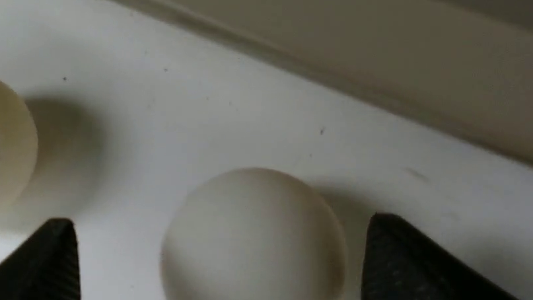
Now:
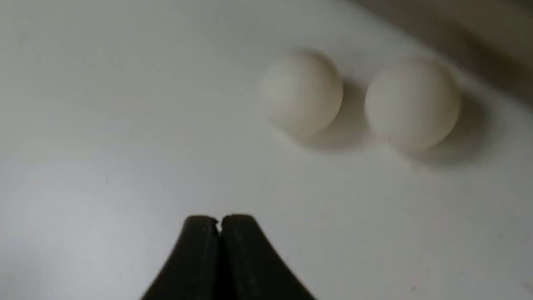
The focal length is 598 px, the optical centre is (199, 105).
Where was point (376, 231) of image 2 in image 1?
out of view
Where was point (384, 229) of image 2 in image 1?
out of view
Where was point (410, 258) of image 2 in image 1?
out of view
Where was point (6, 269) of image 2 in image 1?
out of view
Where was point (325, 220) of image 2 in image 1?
out of view
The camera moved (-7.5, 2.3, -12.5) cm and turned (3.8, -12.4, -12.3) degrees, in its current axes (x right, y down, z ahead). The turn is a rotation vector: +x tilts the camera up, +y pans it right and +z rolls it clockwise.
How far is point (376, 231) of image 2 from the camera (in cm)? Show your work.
In image 1: out of view, so can't triangulate
Depth ~ 26.9 cm
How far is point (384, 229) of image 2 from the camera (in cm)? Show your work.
In image 1: out of view, so can't triangulate
Depth ~ 26.8 cm
